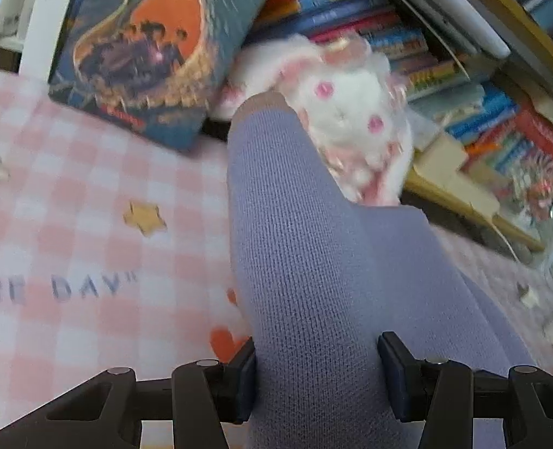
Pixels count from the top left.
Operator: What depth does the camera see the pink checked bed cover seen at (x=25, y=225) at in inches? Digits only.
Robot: 9.7
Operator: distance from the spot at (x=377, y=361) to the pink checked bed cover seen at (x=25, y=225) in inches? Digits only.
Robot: 9.7
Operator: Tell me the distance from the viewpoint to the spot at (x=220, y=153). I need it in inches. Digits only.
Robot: 16.8
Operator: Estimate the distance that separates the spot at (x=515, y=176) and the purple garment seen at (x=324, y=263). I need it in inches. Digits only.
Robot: 25.0
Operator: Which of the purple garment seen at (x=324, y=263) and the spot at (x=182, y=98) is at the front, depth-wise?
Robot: purple garment seen at (x=324, y=263)
